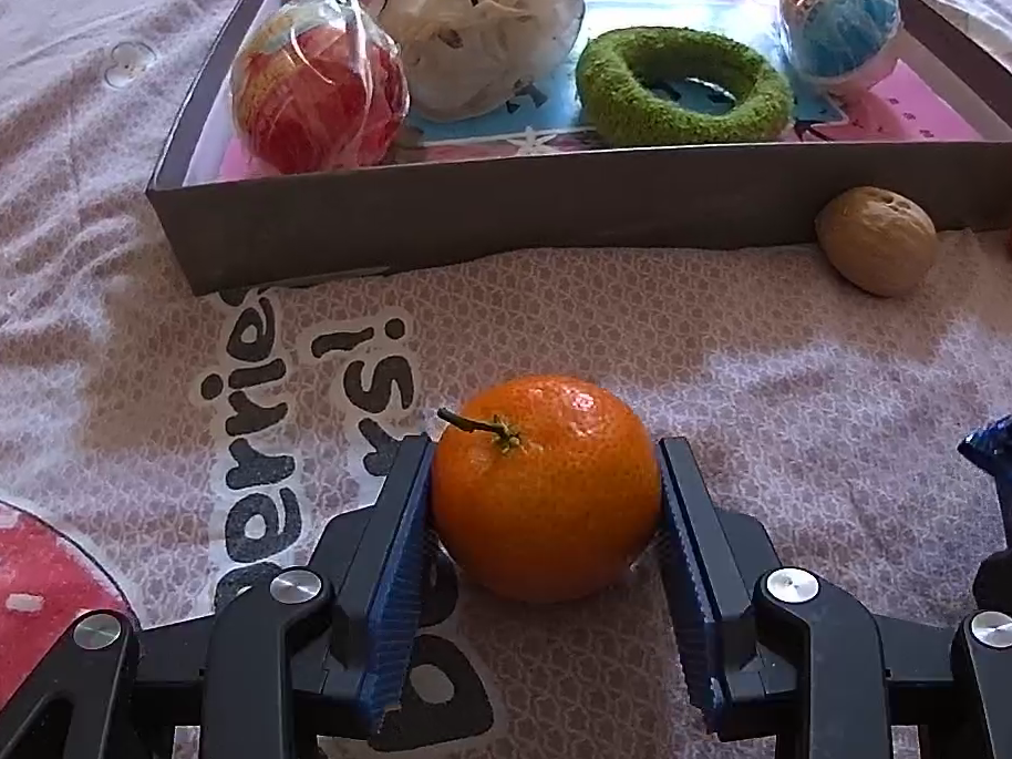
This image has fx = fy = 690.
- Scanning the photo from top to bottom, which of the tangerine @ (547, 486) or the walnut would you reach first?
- the walnut
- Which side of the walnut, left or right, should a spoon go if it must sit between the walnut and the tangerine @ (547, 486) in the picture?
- left
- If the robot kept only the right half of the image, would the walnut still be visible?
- yes
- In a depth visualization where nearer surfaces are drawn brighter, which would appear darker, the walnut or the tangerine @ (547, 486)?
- the walnut
